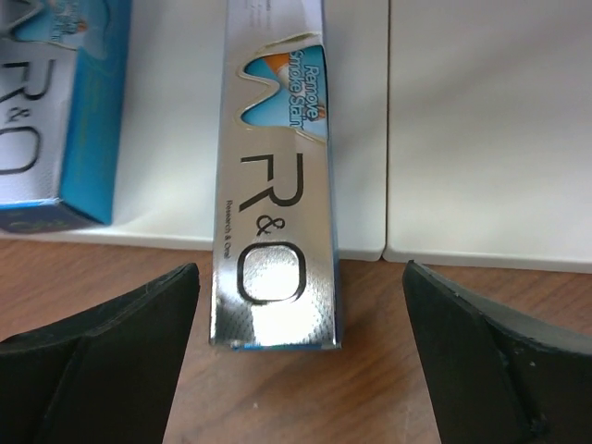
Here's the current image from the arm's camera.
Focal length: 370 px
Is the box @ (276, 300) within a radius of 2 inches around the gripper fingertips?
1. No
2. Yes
2
